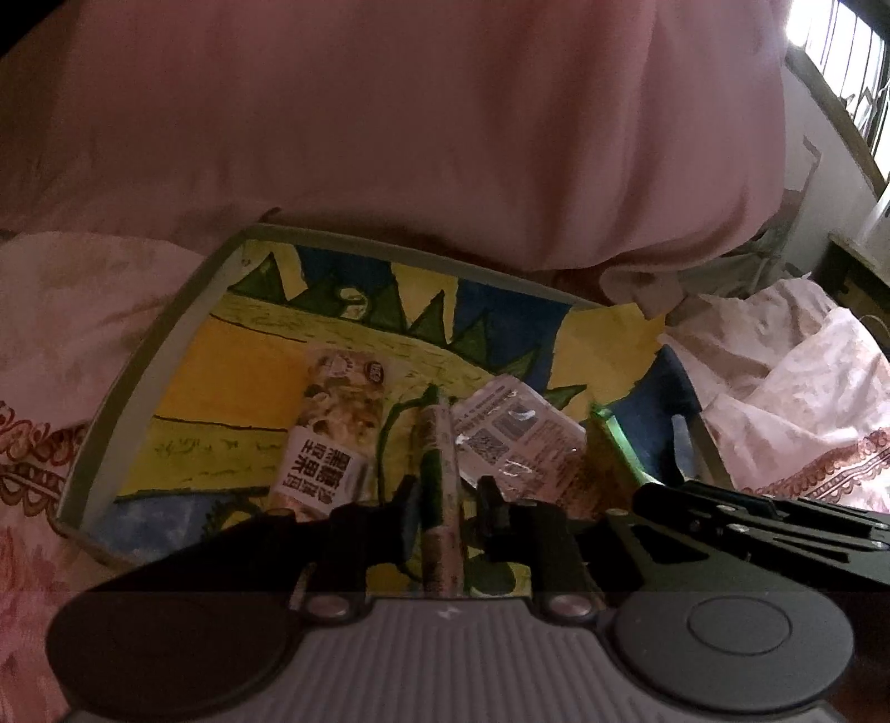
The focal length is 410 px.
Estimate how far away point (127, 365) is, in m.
0.158
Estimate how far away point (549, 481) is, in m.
0.220
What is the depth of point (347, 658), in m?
0.047
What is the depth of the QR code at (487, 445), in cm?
22.3
